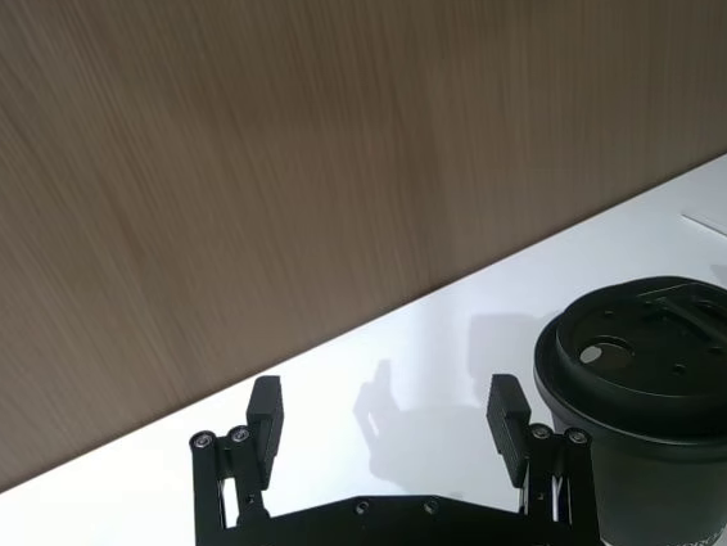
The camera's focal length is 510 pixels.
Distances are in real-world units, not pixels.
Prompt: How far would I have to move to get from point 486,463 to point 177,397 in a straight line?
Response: 23.4 cm

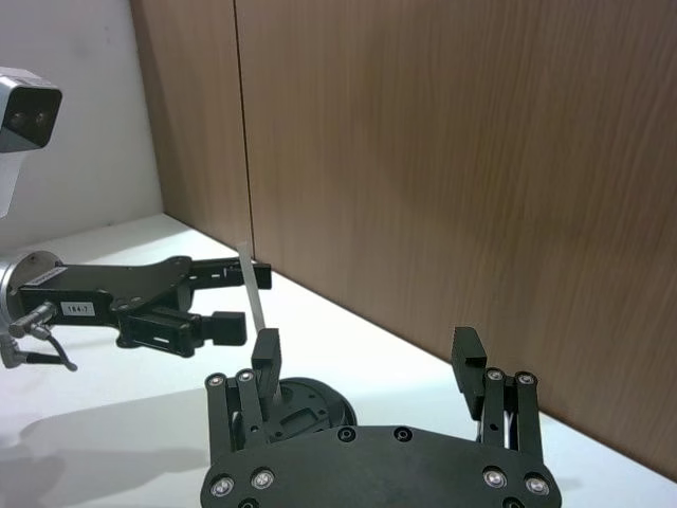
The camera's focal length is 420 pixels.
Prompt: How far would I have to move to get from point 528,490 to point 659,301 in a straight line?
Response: 29.9 cm

